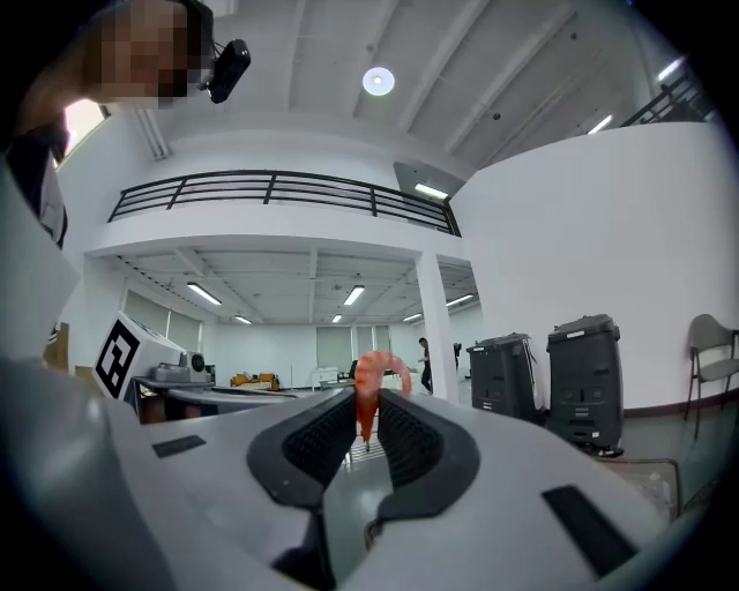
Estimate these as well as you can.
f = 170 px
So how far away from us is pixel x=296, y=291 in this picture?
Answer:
350.4 centimeters.
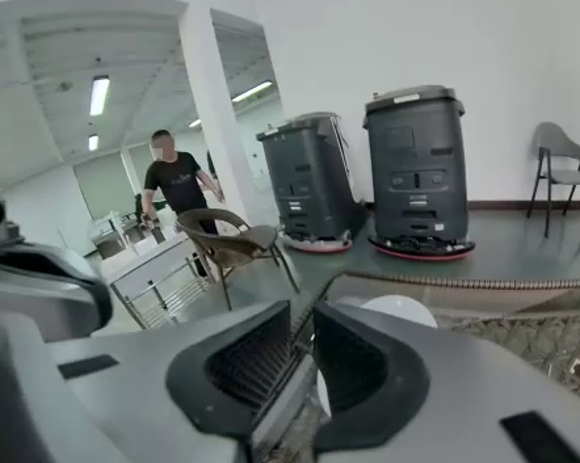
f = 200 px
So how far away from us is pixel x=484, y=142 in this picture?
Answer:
104.8 centimeters.
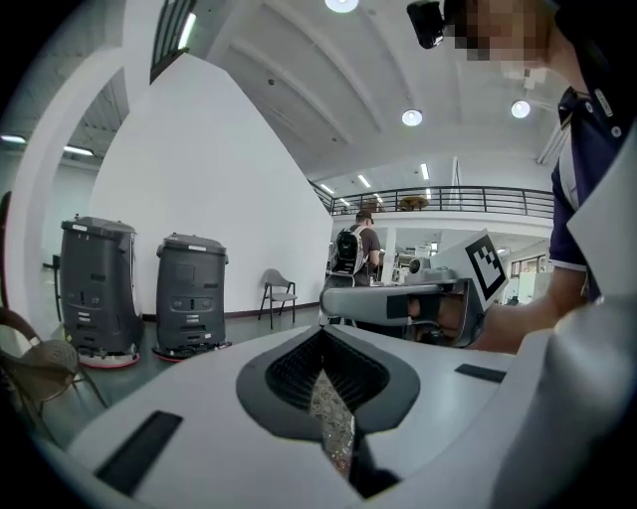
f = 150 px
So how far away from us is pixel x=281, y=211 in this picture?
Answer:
231.7 centimeters.
